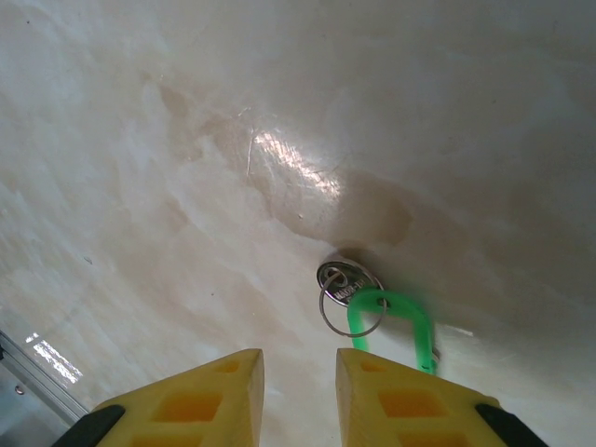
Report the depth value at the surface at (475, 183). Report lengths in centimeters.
7.5

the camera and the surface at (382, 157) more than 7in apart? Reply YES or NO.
NO

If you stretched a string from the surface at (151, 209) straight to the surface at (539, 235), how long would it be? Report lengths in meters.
0.114

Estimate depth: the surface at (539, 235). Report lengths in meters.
0.074

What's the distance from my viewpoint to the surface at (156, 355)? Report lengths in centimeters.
17.9

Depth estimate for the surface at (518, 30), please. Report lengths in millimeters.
60

